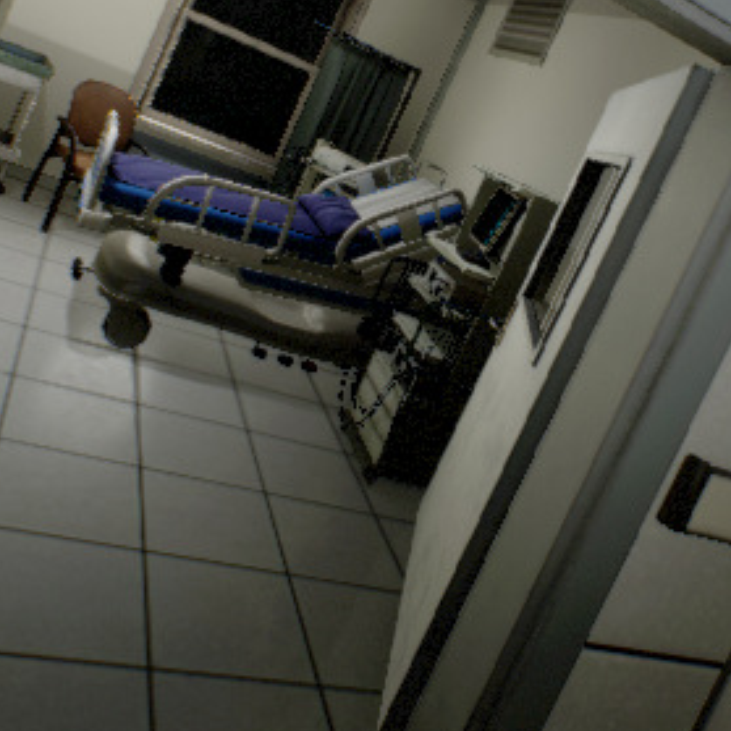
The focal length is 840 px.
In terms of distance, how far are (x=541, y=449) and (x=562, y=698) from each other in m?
0.63

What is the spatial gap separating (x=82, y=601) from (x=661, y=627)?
5.25ft

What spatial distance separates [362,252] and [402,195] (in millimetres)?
626

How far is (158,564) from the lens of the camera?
2943 millimetres

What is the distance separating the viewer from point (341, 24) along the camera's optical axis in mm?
6258

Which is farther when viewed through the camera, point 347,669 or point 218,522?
point 218,522

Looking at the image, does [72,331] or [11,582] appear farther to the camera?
[72,331]

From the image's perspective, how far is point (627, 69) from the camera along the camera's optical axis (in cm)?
422

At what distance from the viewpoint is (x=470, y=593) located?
2.41 meters

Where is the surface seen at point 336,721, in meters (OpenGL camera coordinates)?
(-0.05, -0.95, -2.64)

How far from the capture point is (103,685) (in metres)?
2.43

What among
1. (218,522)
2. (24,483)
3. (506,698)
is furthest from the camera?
(218,522)

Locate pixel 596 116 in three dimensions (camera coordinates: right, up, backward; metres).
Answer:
(1.30, 1.39, -4.39)

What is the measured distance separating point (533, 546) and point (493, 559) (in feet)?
0.54

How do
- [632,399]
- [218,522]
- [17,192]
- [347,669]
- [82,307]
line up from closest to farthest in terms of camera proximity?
[632,399]
[347,669]
[218,522]
[82,307]
[17,192]

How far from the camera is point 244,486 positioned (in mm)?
3590

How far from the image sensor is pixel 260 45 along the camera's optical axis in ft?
20.3

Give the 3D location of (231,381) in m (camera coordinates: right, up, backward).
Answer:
(-0.65, -0.03, -4.46)

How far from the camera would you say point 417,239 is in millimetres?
4286

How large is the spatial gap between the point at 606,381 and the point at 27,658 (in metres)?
1.60

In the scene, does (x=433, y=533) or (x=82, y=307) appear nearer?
(x=433, y=533)

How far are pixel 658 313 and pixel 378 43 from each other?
16.6 feet

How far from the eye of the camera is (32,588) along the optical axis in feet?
8.65
